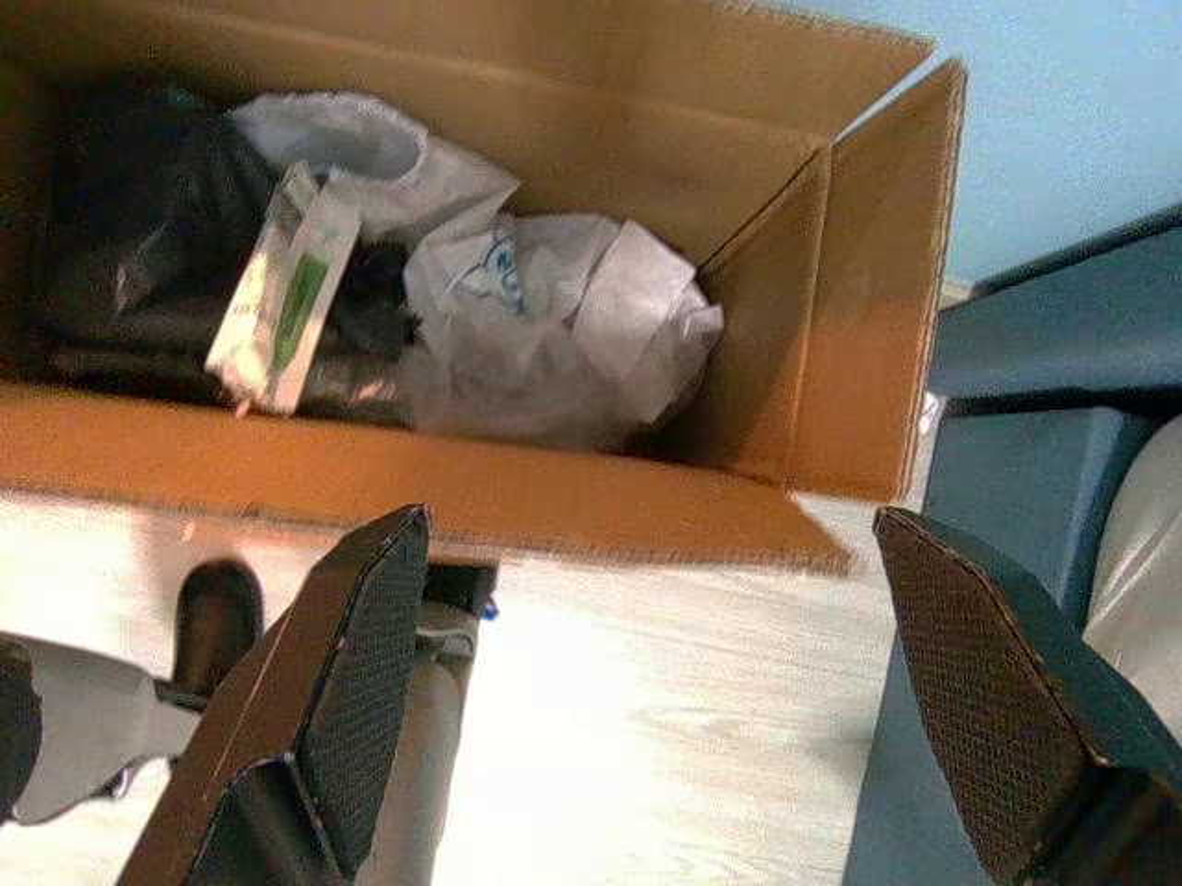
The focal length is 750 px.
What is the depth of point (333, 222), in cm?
41.1
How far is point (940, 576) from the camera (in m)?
0.091
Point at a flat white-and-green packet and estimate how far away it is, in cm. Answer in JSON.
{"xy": [281, 285], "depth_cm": 37.8}
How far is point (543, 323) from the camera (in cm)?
49.8
